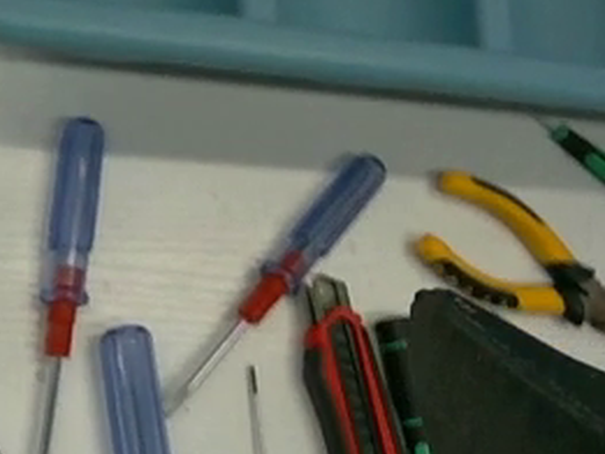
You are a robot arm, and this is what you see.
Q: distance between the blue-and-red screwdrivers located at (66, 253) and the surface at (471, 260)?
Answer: Close to 20.5 cm.
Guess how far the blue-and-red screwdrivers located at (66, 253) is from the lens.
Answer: Estimated at 36.6 cm.
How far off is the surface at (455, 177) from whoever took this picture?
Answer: That's 45.7 cm.
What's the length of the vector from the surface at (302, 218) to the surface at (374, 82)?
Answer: Looks like 8.5 cm.
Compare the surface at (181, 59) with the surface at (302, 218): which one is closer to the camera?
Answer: Pretty sure it's the surface at (181, 59).
